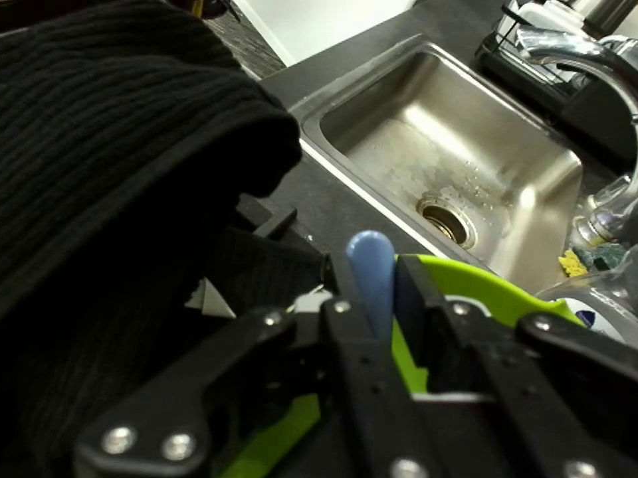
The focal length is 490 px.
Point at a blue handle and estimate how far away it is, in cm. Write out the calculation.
Position in the image: (373, 269)
Edges: (364, 230), (391, 337)
Size in the image = √((391 - 364)² + (337 - 230)²) = 110 px
Actual size ≈ 3.6 cm
Distance from the camera = focal length · actual size / size in the image = 490 · 3.6 / 110 = 16.0 cm
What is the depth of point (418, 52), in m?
0.89
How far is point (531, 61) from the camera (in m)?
0.62
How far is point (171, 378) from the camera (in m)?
0.10
